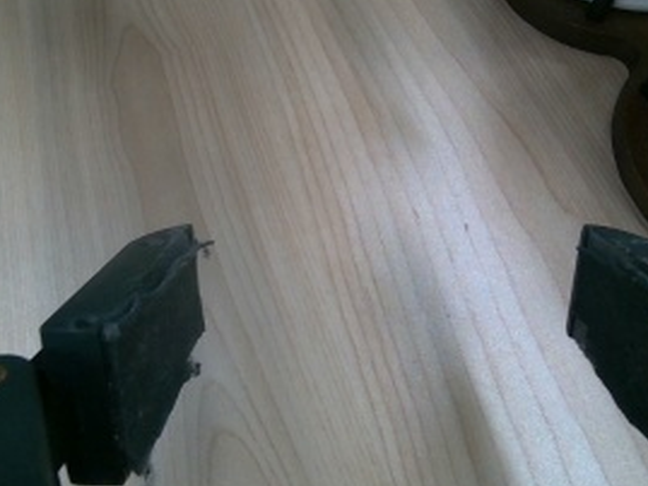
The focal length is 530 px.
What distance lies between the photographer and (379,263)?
17.3cm

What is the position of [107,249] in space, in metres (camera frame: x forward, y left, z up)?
(0.187, 0.076, -0.002)

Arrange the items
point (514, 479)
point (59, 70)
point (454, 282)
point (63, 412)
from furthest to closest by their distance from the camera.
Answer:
point (59, 70)
point (454, 282)
point (514, 479)
point (63, 412)

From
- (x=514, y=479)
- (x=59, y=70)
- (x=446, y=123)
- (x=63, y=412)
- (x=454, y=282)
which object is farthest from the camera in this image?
(x=59, y=70)

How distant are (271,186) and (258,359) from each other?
2.41 inches

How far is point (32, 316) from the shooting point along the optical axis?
18.1 centimetres

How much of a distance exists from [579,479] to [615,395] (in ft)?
0.251

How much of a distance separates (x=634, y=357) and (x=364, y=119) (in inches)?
5.43

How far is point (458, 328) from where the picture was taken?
16.2cm

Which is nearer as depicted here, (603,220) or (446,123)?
(603,220)

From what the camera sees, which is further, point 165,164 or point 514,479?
point 165,164

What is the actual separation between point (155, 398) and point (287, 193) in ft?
0.377

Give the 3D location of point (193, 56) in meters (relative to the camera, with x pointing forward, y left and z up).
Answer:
(0.216, 0.054, 0.077)

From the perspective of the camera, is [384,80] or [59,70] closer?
[384,80]

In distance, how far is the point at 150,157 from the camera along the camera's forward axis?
20.0 cm

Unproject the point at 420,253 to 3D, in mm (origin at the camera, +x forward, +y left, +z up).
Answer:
(172, -32, -3)

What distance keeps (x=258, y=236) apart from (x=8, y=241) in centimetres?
9.3

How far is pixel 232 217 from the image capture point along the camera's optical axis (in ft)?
0.610

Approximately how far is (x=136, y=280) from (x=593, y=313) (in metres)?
0.073

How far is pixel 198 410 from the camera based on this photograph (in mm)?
162

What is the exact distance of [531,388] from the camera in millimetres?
153

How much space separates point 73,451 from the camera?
7.1cm

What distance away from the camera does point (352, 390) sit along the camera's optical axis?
15.9 centimetres
